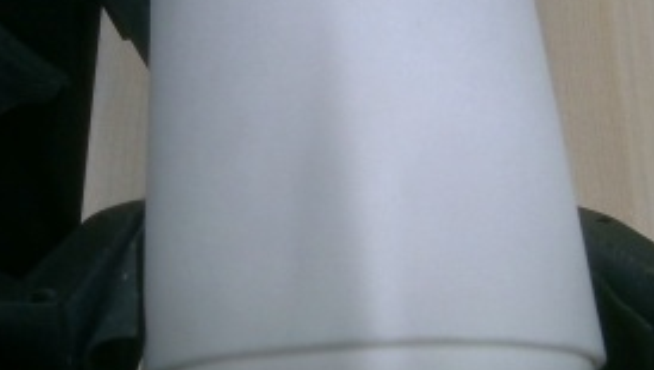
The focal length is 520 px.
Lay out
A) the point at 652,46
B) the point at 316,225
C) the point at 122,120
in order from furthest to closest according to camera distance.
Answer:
1. the point at 652,46
2. the point at 122,120
3. the point at 316,225

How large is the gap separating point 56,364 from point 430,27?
64 mm

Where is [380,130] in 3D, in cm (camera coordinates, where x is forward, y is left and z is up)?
(6.4, -0.6, 0.7)

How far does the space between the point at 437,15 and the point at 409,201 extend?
0.085ft

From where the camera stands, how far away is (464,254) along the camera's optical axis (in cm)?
6.3

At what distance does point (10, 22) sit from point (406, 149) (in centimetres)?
32.2

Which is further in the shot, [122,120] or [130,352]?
[122,120]

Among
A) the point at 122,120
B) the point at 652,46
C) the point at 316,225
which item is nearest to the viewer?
the point at 316,225

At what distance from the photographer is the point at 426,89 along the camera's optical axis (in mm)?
67

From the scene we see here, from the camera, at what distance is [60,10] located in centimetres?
30.4

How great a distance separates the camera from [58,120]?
0.272 metres

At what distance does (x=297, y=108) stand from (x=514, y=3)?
37 millimetres

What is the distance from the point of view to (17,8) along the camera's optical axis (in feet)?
1.003

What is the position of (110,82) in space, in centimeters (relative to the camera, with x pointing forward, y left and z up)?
(16.8, 7.2, 3.4)

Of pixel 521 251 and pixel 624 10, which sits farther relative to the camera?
pixel 624 10

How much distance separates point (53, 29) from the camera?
298 millimetres

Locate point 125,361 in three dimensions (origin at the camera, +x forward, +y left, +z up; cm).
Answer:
(7.1, 2.9, -2.5)

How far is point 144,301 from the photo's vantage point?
72 mm

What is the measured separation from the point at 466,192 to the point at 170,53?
4.7 centimetres

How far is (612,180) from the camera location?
0.629ft

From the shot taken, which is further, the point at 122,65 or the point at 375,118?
the point at 122,65

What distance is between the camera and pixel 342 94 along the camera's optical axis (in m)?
0.066
